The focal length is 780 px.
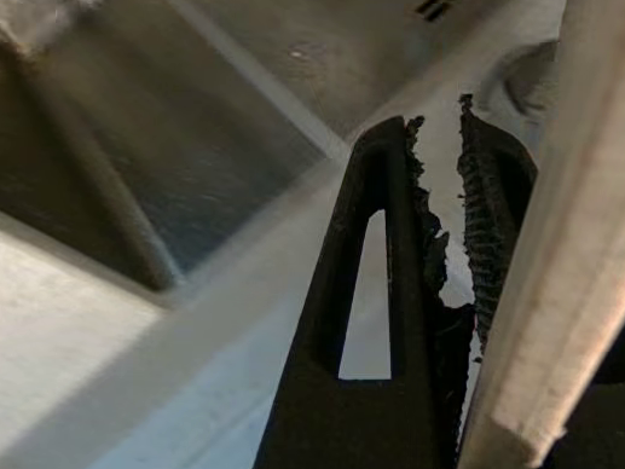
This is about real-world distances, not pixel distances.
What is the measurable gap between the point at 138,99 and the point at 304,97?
0.109m

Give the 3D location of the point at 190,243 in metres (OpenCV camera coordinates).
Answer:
(-0.073, 0.004, 0.475)

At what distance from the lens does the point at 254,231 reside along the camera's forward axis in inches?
18.50

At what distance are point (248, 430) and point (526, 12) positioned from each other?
0.325 metres

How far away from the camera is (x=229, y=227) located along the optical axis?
47.4 centimetres

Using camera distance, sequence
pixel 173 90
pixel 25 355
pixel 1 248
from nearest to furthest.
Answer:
pixel 1 248 → pixel 25 355 → pixel 173 90

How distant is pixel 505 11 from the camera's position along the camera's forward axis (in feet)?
1.528

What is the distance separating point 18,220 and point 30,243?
1.3 centimetres

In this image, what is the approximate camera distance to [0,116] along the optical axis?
432 millimetres

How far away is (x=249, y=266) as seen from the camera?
475 mm

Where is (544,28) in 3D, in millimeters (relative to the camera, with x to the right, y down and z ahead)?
(143, -128, 466)

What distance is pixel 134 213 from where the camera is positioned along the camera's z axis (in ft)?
1.593

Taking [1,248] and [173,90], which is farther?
[173,90]

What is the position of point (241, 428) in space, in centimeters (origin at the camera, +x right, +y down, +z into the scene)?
(-4.7, 12.7, 53.4)

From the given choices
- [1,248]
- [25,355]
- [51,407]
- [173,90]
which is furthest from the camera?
[173,90]

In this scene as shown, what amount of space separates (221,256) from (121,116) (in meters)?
0.118

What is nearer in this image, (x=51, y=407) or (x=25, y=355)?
(x=25, y=355)

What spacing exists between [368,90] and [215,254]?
13.6 centimetres

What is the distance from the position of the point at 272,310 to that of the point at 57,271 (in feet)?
0.674

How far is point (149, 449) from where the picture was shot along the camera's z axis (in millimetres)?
534

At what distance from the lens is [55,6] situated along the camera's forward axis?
1.699ft

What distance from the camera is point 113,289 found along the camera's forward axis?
1.298ft
